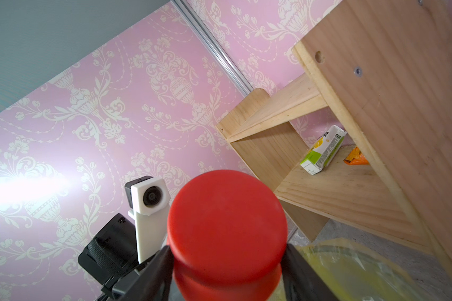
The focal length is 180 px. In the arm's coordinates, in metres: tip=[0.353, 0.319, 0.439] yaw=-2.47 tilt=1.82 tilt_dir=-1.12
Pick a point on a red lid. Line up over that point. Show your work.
Red lid: pixel (226, 225)
Spot straight below the gripper: (226, 254)
Gap right in the picture ≈ 0.013 m
Gap up in the picture ≈ -0.011 m (measured in the arm's xy plane; from this camera angle, the point appears above the landing spot)
Picture right, in the arm's axes = (cos(yaw), sin(yaw)) = (cos(-2.47), sin(-2.47)) = (-0.783, -0.622)
Picture up, in the arm's axes = (-sin(yaw), cos(yaw)) = (0.622, -0.783)
Move = gap right · picture right + gap up · picture up = 0.013 · (-0.783, -0.622) + (-0.011) · (0.622, -0.783) = (-0.017, 0.001) m
Goal = tip + move = (0.353, 0.319) + (-0.017, 0.001) = (0.336, 0.320) m
Length of the move = √((-0.017)² + 0.001²) = 0.017 m
Lined up before the move (within 0.02 m)? 0.017 < 0.02, so yes
